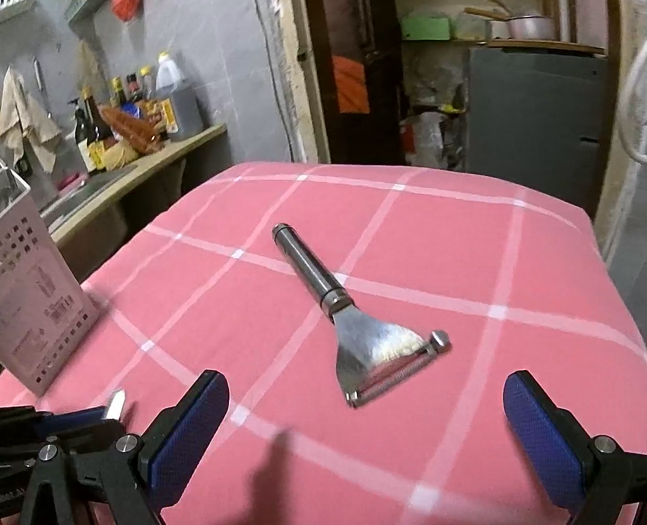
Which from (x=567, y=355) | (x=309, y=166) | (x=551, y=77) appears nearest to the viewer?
(x=567, y=355)

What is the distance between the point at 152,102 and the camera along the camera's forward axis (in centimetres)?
77.8

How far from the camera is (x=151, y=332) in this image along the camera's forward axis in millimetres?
220

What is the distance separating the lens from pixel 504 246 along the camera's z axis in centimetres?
18.9

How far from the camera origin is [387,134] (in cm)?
142.0

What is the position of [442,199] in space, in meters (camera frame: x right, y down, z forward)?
(0.093, -0.051, 0.244)

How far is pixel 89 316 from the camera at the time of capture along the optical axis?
241 mm

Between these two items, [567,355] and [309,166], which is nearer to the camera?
[567,355]

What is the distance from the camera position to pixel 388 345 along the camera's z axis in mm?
161

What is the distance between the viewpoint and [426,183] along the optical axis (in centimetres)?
26.6

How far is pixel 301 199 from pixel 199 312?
5.38 inches

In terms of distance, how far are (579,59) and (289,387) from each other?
1061 millimetres

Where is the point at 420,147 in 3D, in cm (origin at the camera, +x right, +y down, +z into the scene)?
(45.8, -56.4, 146.4)

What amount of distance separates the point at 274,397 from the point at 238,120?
770mm

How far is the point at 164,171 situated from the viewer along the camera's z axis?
2.568 ft

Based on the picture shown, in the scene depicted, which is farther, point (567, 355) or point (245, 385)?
point (245, 385)

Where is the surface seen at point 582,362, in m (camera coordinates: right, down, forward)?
(0.124, 0.048, 0.116)

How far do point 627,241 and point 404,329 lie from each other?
2.332 feet

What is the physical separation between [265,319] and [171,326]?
3.05 inches

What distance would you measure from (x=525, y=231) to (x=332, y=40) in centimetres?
130.3

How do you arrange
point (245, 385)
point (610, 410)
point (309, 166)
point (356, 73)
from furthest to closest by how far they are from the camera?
point (356, 73)
point (309, 166)
point (245, 385)
point (610, 410)

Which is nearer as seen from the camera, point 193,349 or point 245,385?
point 245,385

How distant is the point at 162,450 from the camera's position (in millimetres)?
67
